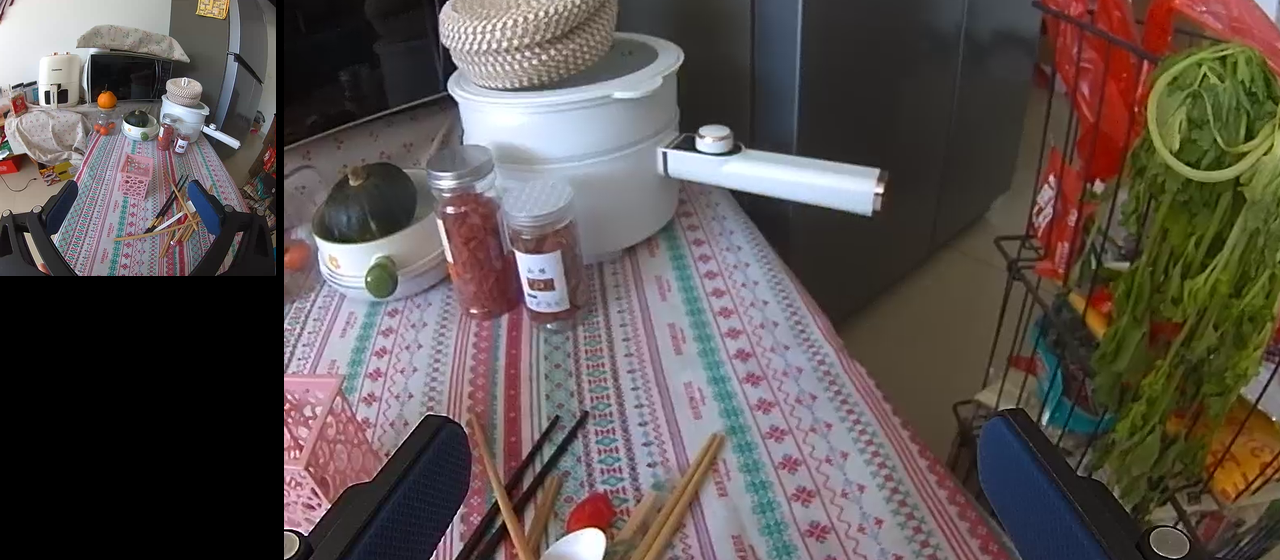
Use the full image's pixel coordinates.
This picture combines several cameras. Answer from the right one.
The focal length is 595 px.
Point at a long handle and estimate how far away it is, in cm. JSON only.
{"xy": [775, 176], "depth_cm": 54.0}
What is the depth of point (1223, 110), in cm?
16.2
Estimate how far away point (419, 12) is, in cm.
62.3
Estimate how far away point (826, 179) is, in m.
0.526
